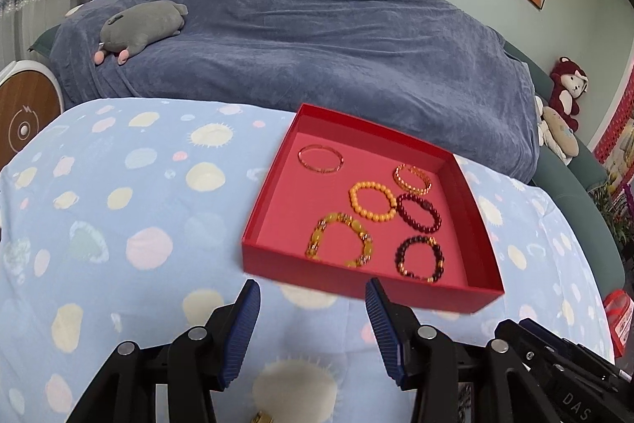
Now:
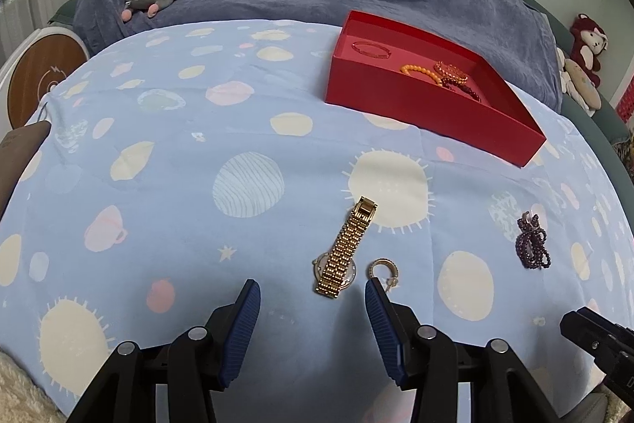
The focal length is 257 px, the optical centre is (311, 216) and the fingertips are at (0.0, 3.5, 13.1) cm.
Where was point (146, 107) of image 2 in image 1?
[75, 250]
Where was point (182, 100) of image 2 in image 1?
[106, 249]
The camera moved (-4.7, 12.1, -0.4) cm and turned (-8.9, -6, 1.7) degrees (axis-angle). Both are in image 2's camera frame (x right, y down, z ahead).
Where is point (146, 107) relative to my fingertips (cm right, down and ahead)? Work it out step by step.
In image 1: (75, 250)
Lens distortion: too large to triangulate
Depth ~ 20.4 cm
Right of the camera ~ -16.8 cm
Down from the camera ~ -11.1 cm
Offset = (right, down, depth) - fingertips = (-16.8, -11.1, 20.4) - (0.0, 3.5, 13.1) = (-16.8, -14.6, 7.3) cm
Between the fingers? no
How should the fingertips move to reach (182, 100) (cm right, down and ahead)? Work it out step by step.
In image 1: (106, 249)
Lens distortion: too large to triangulate
Depth ~ 21.2 cm
Right of the camera ~ -12.7 cm
Down from the camera ~ -11.5 cm
Offset = (right, down, depth) - fingertips = (-12.7, -11.5, 21.2) - (0.0, 3.5, 13.1) = (-12.7, -15.0, 8.1) cm
Between the fingers? no
